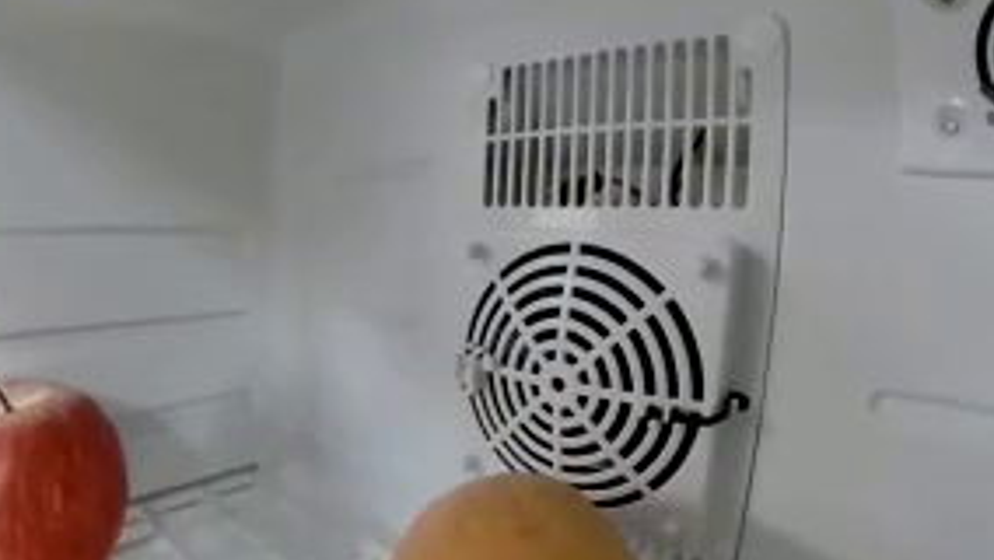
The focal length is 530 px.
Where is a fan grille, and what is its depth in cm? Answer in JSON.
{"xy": [596, 372], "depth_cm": 13.8}
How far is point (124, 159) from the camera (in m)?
0.19
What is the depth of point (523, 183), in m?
0.16
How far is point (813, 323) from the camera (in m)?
0.11
